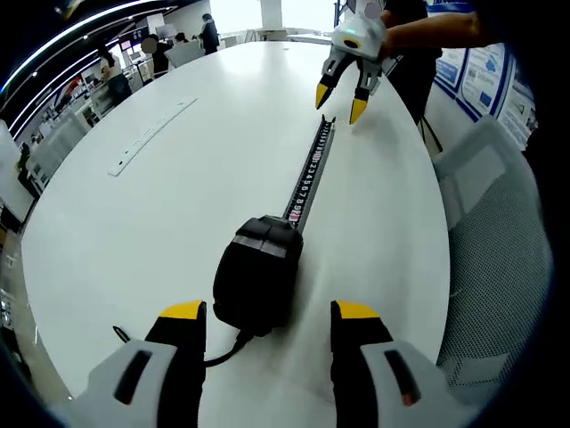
| the black tape measure case located at column 258, row 267 z distance from camera | 10 centimeters |
| the white counter located at column 179, row 204 z distance from camera | 22 centimeters |
| the blade located at column 307, row 173 z distance from camera | 23 centimeters |
| the point at column 337, row 181 z distance from camera | 24 centimeters |
| the point at column 315, row 79 z distance from camera | 46 centimeters |
| the point at column 382, row 149 z distance from camera | 28 centimeters |
| lens-to-point at column 289, row 166 distance | 25 centimeters |
| the point at column 279, row 69 farther than the point at column 300, row 226 by | 33 centimeters |
